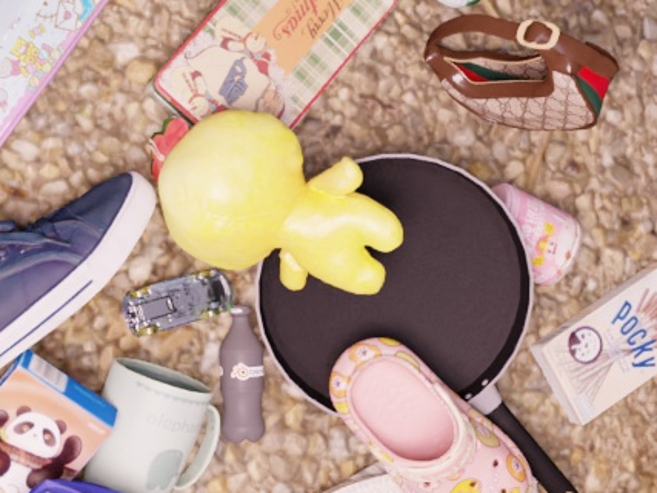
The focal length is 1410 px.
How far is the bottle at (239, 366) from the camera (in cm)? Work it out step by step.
Edges: (240, 306), (244, 442)
True size: about 11.0 cm
Size in the image = sqrt((244 - 240)^2 + (442 - 306)^2) = 136 px
Depth = focal length * true size / size in the image = 1410 * 11.0 / 136 = 114.0 cm
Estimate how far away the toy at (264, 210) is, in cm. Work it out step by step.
Edges: (169, 144), (399, 247)
True size: about 19.3 cm
Size in the image = sqrt((399 - 169)^2 + (247 - 144)^2) = 252 px
Depth = focal length * true size / size in the image = 1410 * 19.3 / 252 = 108.0 cm
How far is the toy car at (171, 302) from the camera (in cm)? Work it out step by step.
Edges: (124, 316), (232, 288)
True size: about 9.0 cm
Size in the image = sqrt((232 - 124)^2 + (316 - 288)^2) = 112 px
Depth = focal length * true size / size in the image = 1410 * 9.0 / 112 = 113.3 cm
